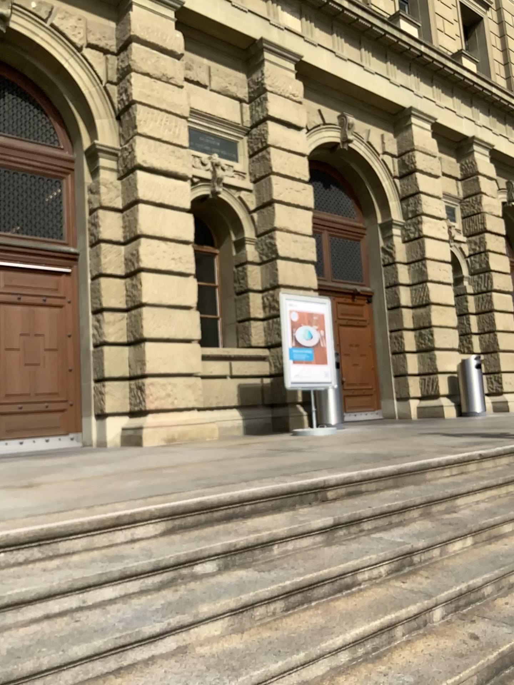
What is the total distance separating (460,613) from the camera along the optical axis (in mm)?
2547

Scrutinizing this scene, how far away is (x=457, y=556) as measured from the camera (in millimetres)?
3029

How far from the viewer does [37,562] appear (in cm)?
231

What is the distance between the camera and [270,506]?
10.6 ft

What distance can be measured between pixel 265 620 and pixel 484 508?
1979 mm

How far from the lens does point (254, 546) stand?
9.18 feet

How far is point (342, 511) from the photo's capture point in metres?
3.29

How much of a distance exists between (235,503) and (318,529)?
47 cm

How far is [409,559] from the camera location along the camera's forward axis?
9.65ft

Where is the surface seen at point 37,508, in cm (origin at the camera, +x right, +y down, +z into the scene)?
(-101, 81, 268)

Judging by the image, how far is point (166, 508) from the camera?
2.90m

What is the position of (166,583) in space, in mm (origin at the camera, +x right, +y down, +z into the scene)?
(-367, 1014, 2355)

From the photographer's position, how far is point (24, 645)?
6.22 feet

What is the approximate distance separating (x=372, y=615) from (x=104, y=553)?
1139mm

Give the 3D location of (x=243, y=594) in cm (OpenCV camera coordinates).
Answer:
(-5, 105, 233)
